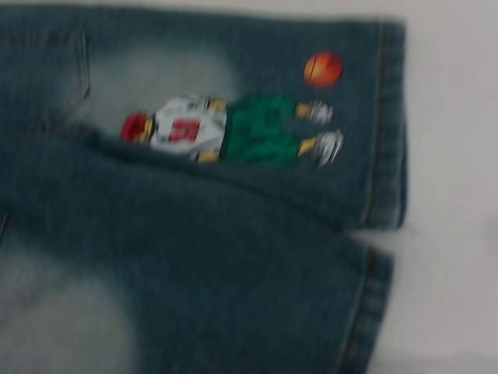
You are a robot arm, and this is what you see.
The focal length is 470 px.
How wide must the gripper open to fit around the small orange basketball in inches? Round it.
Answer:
~1 inch
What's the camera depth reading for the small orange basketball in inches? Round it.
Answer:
~13 inches
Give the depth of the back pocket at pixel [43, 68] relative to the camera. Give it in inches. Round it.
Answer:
~15 inches
